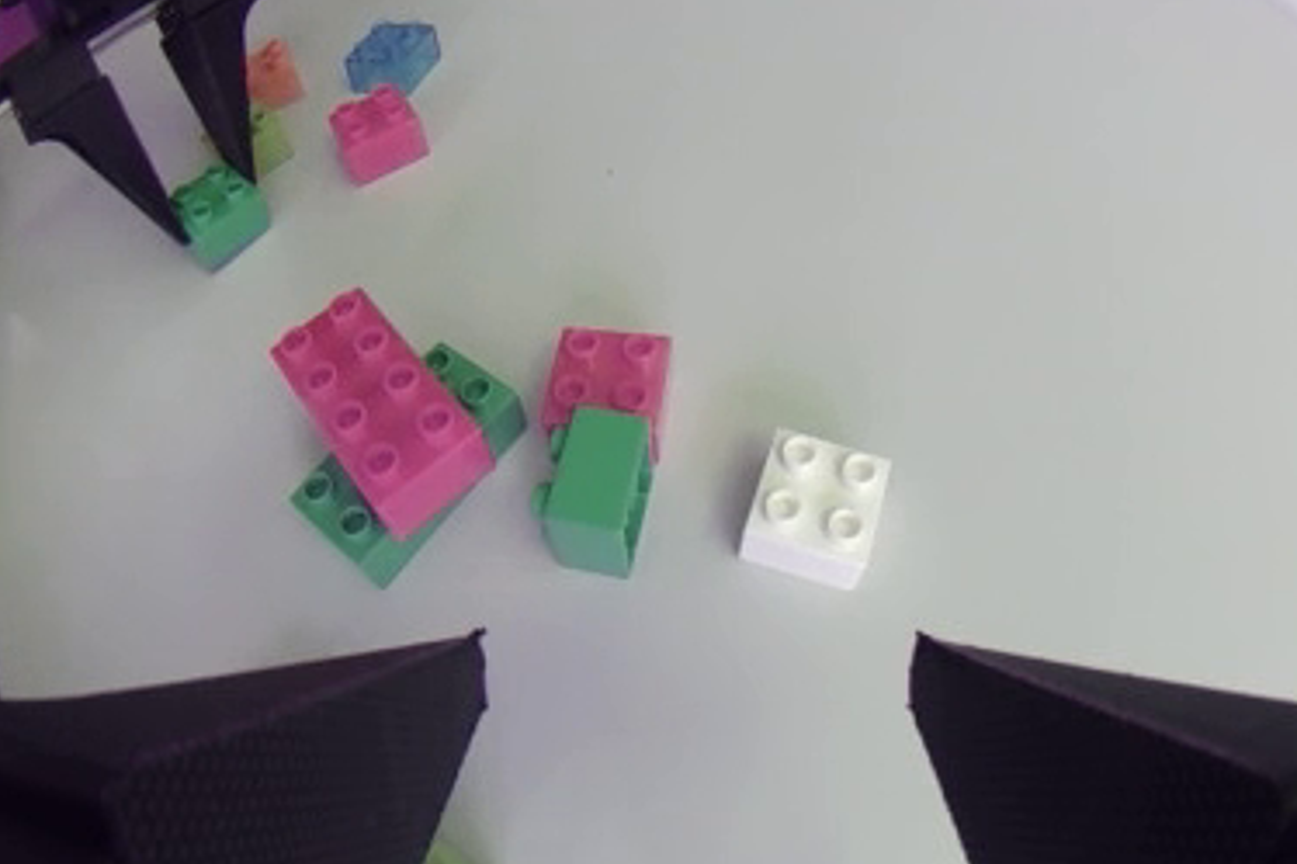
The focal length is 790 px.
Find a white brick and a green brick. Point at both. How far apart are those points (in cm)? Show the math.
White brick: at (816, 511), depth ~ 19.4 cm
Green brick: at (594, 490), depth ~ 18.2 cm
Offset across the image ~ 5.3 cm
Depth offset = 19.4 - 18.2 = 1.2 cm
Straight-line distance = sqrt(offset across the image**2 + depth offset**2) = sqrt(5.3**2 + 1.2**2) = 5.4 cm
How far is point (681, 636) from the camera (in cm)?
19.7
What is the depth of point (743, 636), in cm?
19.8
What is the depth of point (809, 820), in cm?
17.6
